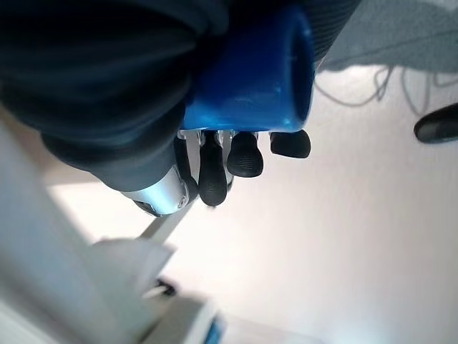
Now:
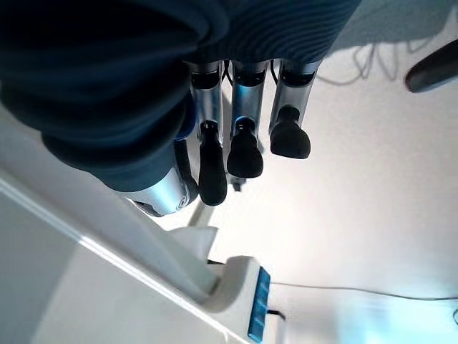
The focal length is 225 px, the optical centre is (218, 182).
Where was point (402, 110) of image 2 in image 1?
[403, 159]
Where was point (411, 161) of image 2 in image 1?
[397, 215]
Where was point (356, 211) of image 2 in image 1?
[327, 254]
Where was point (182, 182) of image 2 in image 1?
on the gripper
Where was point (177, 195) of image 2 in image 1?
on the gripper
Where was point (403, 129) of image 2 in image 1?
[399, 179]
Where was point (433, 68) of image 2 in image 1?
[449, 121]
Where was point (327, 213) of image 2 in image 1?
[297, 250]
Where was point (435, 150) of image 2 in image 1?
[425, 209]
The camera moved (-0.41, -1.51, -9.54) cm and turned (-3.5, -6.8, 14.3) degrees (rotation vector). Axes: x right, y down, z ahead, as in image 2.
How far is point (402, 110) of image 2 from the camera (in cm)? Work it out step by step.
In image 1: (403, 159)
Lens distortion: small
With the camera's turn undone = (403, 159) rotated by (3.5, 6.8, -14.3) degrees = (441, 87)
Parallax in x = 441 - 402 = 39 px
Pixels from centre = 441 - 218 = 223 px
Depth = (focal length × move right - pixels from centre × move ahead) / parallax = (225 × (-0.41) - 223 × (-9.54)) / 39 = (-92.25 - (-2127.42)) / 39 = 2035.17 / 39 = 52.2 cm
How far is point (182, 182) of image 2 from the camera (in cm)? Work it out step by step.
In image 1: it moves with the camera, so can't triangulate
Estimated depth ≈ 11.0 cm
